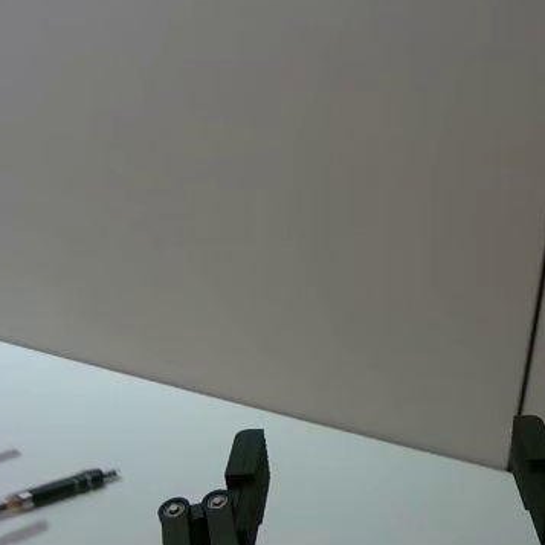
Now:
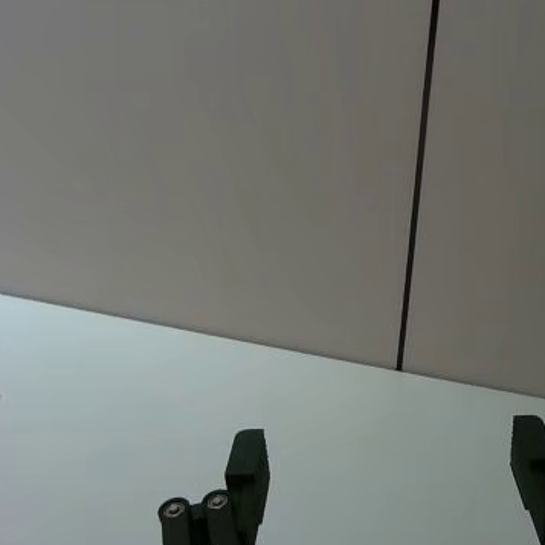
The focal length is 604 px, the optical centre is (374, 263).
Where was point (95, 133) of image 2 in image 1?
[226, 226]
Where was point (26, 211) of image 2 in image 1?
[151, 294]
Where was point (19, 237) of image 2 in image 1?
[140, 318]
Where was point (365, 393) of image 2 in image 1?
[477, 496]
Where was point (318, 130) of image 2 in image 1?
[444, 231]
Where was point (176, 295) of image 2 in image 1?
[286, 382]
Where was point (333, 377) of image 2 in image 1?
[443, 477]
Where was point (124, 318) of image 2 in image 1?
[232, 402]
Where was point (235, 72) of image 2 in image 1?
[368, 175]
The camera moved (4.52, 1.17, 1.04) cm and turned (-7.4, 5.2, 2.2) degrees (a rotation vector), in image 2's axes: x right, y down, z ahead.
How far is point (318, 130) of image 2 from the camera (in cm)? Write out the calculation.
In image 1: (444, 231)
Lens distortion: small
With the camera's turn undone = (444, 231) rotated by (7.4, -5.2, -2.2) degrees = (387, 151)
Parallax in x = 387 - 318 = 69 px
Pixels from centre = 387 - 374 = 13 px
Depth = (focal length * move right - pixels from centre * move ahead) / parallax = (604 * 4.52 - 13 * 1.04) / 69 = (2730.08 - 13.52) / 69 = 2716.56 / 69 = 39.4 cm
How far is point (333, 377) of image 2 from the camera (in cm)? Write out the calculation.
In image 1: (443, 477)
Lens distortion: small
With the camera's turn undone = (443, 477) rotated by (7.4, -5.2, -2.2) degrees = (393, 390)
Parallax in x = 393 - 333 = 60 px
Pixels from centre = 393 - 374 = 19 px
Depth = (focal length * move right - pixels from centre * move ahead) / parallax = (604 * 4.52 - 19 * 1.04) / 60 = (2730.08 - 19.76) / 60 = 2710.32 / 60 = 45.2 cm
